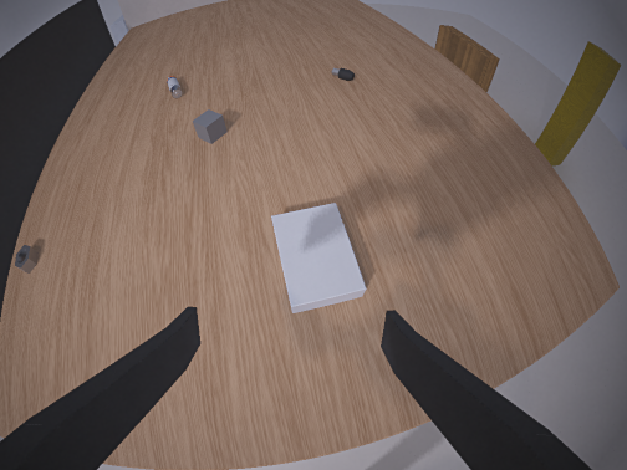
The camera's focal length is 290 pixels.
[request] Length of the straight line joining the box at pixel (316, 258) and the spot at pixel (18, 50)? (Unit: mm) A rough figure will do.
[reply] 754
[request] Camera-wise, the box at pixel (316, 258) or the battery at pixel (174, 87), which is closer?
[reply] box
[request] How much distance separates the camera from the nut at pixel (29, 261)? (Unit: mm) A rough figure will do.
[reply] 225
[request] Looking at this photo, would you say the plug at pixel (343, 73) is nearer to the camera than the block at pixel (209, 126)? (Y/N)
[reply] N
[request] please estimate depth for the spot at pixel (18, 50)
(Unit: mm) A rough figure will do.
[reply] 271
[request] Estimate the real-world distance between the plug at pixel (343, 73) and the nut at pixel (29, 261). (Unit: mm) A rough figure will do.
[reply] 520
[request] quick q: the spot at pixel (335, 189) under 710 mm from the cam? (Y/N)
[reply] Y
